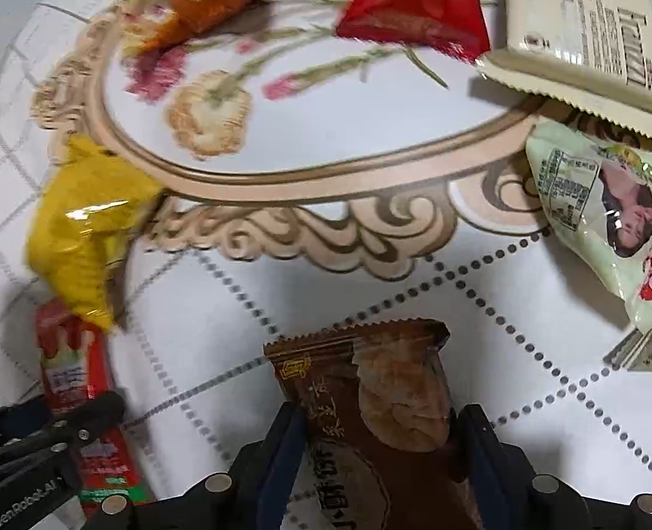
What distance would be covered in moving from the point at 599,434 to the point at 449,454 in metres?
0.056

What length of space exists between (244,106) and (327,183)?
0.054 metres

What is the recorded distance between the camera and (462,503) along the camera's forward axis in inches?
3.35

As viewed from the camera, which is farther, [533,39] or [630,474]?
[533,39]

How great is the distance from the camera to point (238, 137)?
0.143 metres

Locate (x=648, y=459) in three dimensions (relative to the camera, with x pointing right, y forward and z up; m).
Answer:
(0.111, 0.077, -0.065)

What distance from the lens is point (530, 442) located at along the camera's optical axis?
9.6cm

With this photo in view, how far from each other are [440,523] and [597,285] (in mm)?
92

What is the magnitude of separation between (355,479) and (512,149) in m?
0.118

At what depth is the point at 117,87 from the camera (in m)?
0.173

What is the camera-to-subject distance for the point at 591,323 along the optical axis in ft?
0.313

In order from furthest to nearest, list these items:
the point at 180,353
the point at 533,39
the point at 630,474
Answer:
the point at 180,353 > the point at 533,39 > the point at 630,474

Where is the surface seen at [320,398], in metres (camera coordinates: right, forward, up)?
(-0.002, 0.102, -0.038)

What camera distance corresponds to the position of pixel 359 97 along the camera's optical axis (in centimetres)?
12.6

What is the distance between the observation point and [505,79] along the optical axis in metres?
0.111

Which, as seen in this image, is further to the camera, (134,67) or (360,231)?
(134,67)

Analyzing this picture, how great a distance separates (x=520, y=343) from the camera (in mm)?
103
